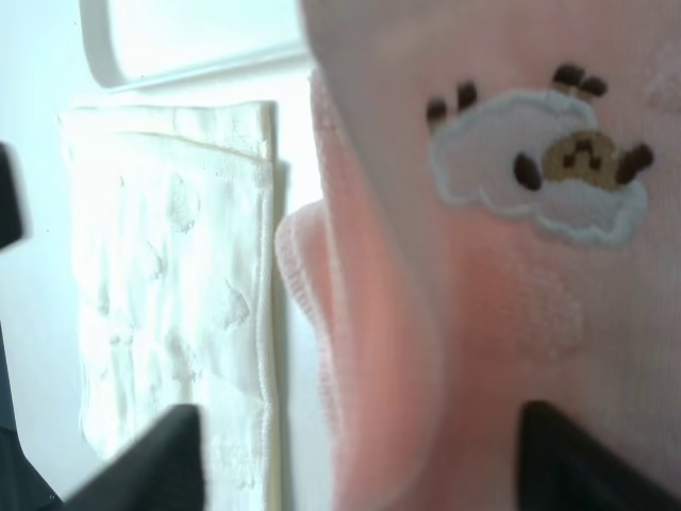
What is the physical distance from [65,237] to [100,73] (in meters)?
0.149

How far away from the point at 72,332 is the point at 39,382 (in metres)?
0.136

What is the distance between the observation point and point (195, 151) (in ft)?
1.014

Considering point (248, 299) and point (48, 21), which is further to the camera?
point (48, 21)

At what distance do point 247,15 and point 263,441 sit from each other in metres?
0.192

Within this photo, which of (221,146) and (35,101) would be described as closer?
(221,146)

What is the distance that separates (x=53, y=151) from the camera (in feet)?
1.518

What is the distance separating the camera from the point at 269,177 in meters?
0.268

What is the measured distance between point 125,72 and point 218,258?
126 mm

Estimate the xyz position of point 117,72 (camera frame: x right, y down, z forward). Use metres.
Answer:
(-0.126, -0.102, 0.363)

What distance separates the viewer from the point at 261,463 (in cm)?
31.8

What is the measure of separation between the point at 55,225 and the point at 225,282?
0.793 ft

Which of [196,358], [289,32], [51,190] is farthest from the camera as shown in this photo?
[51,190]

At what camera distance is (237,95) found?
0.280 metres

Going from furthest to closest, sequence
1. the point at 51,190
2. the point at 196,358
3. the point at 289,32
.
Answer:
the point at 51,190
the point at 196,358
the point at 289,32

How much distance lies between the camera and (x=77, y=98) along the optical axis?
1.353 feet

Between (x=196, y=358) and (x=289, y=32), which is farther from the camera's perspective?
(x=196, y=358)

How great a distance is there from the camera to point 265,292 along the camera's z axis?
285 millimetres

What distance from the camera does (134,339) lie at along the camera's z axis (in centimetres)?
41.3

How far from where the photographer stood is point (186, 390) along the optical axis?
36.5 centimetres

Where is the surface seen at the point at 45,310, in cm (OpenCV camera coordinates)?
(-25.2, 4.4, 55.2)

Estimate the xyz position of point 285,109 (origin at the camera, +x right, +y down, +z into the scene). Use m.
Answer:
(-0.023, -0.059, 0.257)

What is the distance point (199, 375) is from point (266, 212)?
0.398ft
